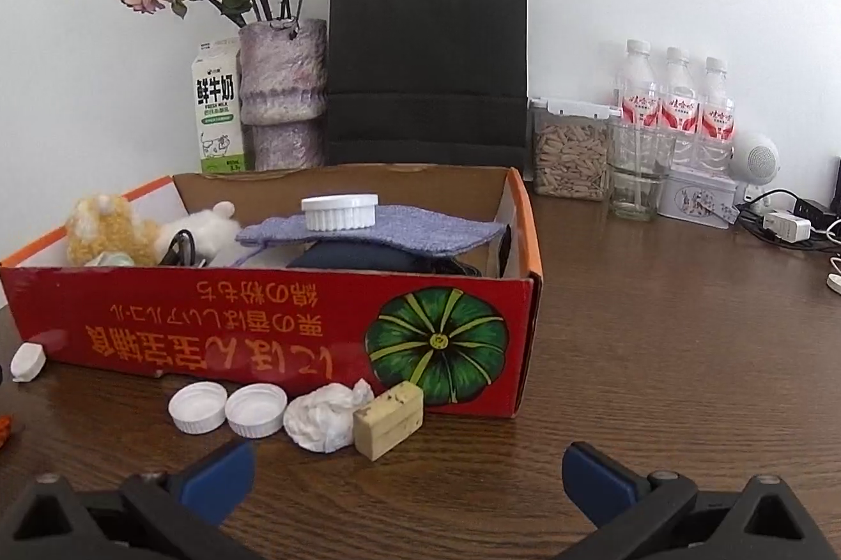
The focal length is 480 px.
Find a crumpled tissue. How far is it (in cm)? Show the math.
Pixel: (325, 417)
Endpoints: (289, 435), (370, 402)
Apparent span = √((370 - 289)² + (435 - 402)²) = 87 px
Actual span ≈ 3.8 cm
Depth = focal length × actual span / apparent span = 480 × 3.8 / 87 = 21.0 cm
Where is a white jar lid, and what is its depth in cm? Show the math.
Pixel: (340, 211)
Endpoints: (303, 214), (376, 212)
Apparent span = √((376 - 303)² + (214 - 212)²) = 73 px
Actual span ≈ 3.9 cm
Depth = focal length × actual span / apparent span = 480 × 3.9 / 73 = 25.6 cm
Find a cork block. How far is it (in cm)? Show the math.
Pixel: (388, 421)
Endpoints: (354, 444), (423, 395)
Apparent span = √((423 - 354)² + (444 - 395)²) = 85 px
Actual span ≈ 3.6 cm
Depth = focal length × actual span / apparent span = 480 × 3.6 / 85 = 20.3 cm
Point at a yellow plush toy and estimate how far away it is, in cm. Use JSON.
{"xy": [101, 229], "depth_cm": 25.3}
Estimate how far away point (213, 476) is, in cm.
10.2
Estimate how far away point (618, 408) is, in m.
0.221
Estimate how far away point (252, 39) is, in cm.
52.6
